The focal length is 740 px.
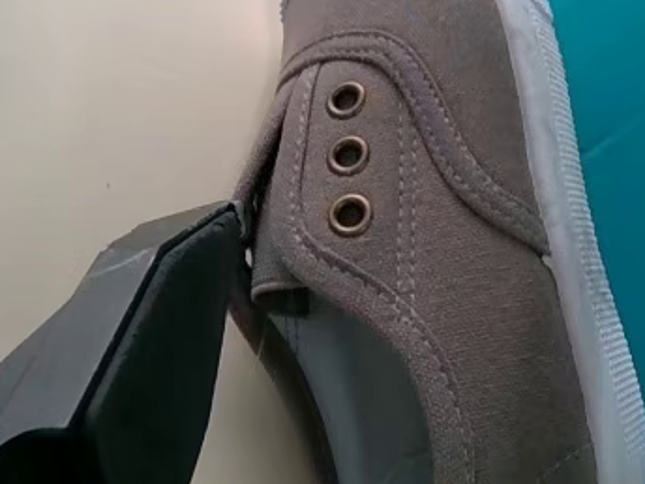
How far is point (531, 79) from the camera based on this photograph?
4.85 inches

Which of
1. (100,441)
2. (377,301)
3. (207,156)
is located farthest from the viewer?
(207,156)

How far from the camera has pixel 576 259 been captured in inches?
4.56

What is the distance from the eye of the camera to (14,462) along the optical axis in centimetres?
6.4

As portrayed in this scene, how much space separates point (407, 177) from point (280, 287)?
0.092ft

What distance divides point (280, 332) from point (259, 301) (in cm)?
1.0

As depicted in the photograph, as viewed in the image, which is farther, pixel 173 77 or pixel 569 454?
pixel 173 77

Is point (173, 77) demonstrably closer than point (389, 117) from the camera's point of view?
No

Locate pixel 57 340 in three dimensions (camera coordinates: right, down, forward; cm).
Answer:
(-2.4, 0.9, 7.1)

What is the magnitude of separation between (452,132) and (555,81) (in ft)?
0.071

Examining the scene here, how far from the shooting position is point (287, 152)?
124mm

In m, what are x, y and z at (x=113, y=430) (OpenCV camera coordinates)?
(-0.018, 0.016, 0.068)

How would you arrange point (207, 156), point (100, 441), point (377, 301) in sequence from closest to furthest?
point (100, 441)
point (377, 301)
point (207, 156)

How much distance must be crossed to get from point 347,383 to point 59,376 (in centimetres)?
7.5

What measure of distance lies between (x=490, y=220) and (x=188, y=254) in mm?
54

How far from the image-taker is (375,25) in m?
0.136

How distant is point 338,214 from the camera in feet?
0.385

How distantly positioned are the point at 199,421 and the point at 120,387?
0.071 feet

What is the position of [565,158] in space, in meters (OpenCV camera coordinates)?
(0.041, -0.014, 0.121)

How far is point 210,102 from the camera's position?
0.595 feet

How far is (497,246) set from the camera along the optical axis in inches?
4.63

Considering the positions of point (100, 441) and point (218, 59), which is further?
point (218, 59)

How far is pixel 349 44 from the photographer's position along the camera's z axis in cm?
13.5
